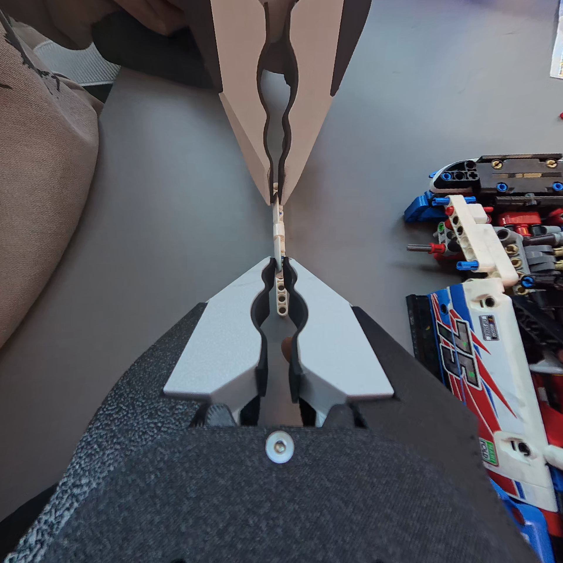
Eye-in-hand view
Tell me the distance between the camera and the paper sheet seen at (557, 52). Give it in centimetres. Answer: 21.4 cm.
Tell me the distance between the camera and the car seen at (493, 304). Give it in centimetres. Answer: 11.8 cm.
Tell me the distance between the camera and point (412, 113). Give it in centimetres. Answer: 20.5 cm.
Tell me the distance between the camera and point (59, 111). Give it in centimetres. Answer: 17.3 cm.
Tell me the distance between the camera and point (346, 93). Give it in centimetres. Answer: 21.4 cm.
Tell me the distance between the camera and point (466, 178). Give it in centimetres. Answer: 14.8 cm.
distance from camera to point (192, 385)? Give it in centimetres. Answer: 6.5 cm.
depth of point (514, 505)
Give it in centimetres. Answer: 9.8 cm.
